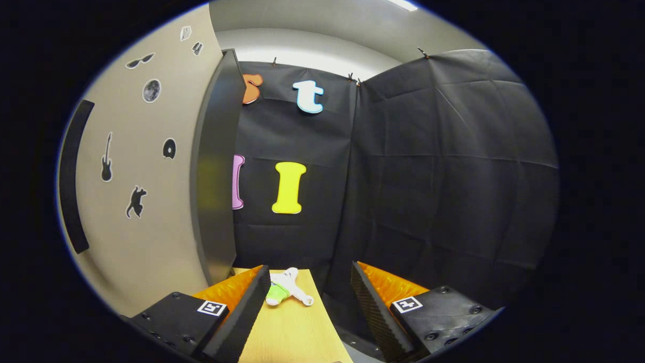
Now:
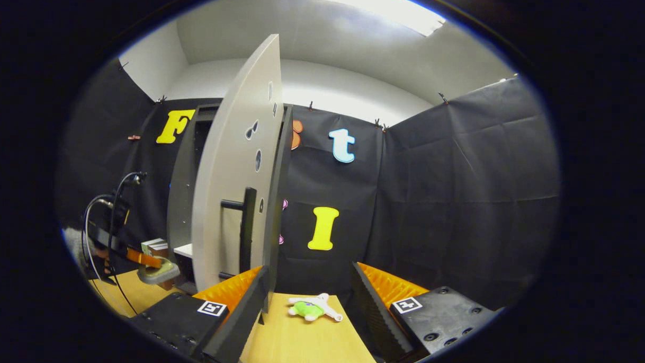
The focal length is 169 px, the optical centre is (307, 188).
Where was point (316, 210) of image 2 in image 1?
[279, 166]
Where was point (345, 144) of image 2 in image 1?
[311, 95]
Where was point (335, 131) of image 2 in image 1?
[300, 82]
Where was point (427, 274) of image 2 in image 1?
[413, 244]
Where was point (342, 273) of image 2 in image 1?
[314, 241]
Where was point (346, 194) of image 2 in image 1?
[314, 147]
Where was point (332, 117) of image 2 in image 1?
[298, 70]
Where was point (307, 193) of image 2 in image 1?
[267, 147]
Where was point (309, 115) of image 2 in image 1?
[272, 69]
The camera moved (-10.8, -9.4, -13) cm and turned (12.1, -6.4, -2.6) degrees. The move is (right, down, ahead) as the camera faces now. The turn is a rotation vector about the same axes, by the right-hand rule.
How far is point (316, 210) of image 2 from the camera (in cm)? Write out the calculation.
In image 1: (279, 166)
Lens distortion: small
Without the rotation = (279, 166) rotated by (-12.1, 6.4, 2.6) degrees = (298, 201)
Shift in x = 298 - 316 = -18 px
Pixels from centre = 298 - 307 = -9 px
Depth = (focal length * move right - pixels from centre * move ahead) / shift = (169 * (-10.8) - (-9) * (-13)) / (-18) = (-1825.2 - 117) / (-18) = -1942.2 / (-18) = 107.9 cm
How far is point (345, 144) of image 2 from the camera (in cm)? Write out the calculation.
In image 1: (311, 95)
Lens distortion: too large to triangulate
Estimated depth ≈ 113.9 cm
